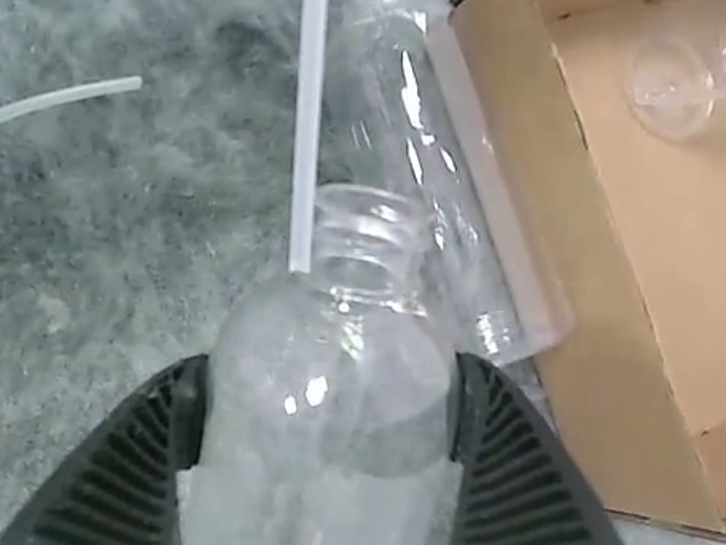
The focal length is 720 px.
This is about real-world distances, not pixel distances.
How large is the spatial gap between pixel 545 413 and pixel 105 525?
156mm

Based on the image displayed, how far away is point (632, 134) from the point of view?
24.8 centimetres

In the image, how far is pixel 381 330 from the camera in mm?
131

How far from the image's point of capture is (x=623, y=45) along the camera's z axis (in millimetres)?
251

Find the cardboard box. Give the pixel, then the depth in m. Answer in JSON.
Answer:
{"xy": [655, 215], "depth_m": 0.247}

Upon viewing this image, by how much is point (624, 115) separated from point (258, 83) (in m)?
0.13

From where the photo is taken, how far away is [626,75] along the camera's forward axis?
25.0 cm

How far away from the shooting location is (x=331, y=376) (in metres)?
0.13

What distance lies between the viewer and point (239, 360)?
13.0 centimetres

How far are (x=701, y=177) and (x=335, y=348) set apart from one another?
0.607 feet

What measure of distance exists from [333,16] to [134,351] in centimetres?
11.0

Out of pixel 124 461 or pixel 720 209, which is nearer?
pixel 124 461

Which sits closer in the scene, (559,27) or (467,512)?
(467,512)

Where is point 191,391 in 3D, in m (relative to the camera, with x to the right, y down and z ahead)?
(-0.029, 0.020, 0.121)

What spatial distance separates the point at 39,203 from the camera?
173mm

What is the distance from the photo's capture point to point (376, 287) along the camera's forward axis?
0.435 feet

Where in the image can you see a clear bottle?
(328, 416)

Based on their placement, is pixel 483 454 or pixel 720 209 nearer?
pixel 483 454

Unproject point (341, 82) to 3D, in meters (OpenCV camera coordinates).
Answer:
(-0.006, -0.055, 0.207)
